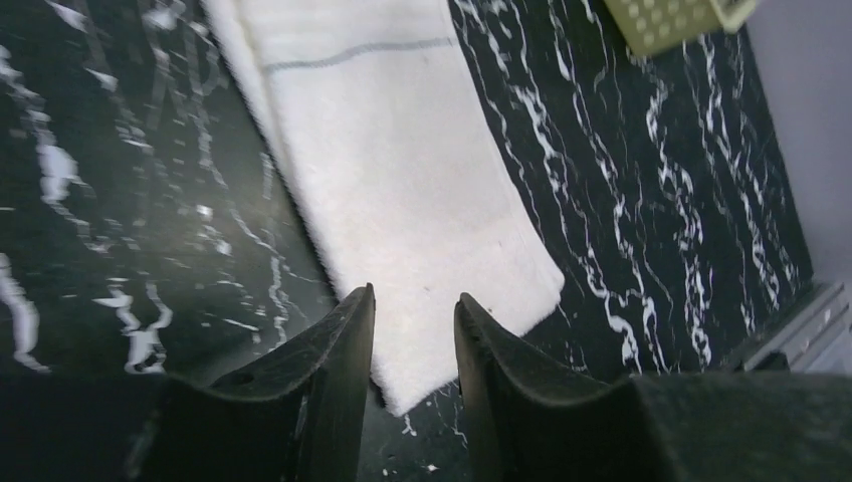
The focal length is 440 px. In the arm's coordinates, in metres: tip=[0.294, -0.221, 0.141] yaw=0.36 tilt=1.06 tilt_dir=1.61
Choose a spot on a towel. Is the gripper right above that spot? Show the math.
Towel: pixel (350, 70)
Spot straight below the gripper: (310, 295)
Error right in the image ≈ 0.016 m
Error up in the image ≈ 0.139 m
Image right, in the arm's axes = (cos(yaw), sin(yaw)) = (cos(0.36), sin(0.36)) = (0.936, 0.352)
Image up, in the arm's axes = (-sin(yaw), cos(yaw)) = (-0.352, 0.936)
Move = error right × image right + error up × image up = 0.016 × (0.936, 0.352) + 0.139 × (-0.352, 0.936) = (-0.034, 0.136) m
Target = tip + move = (0.294, -0.221) + (-0.034, 0.136) = (0.260, -0.085) m
Length of the move = √((-0.034)² + 0.136²) = 0.140 m
Lined up (within 0.02 m)? 0.140 ≥ 0.02, so no
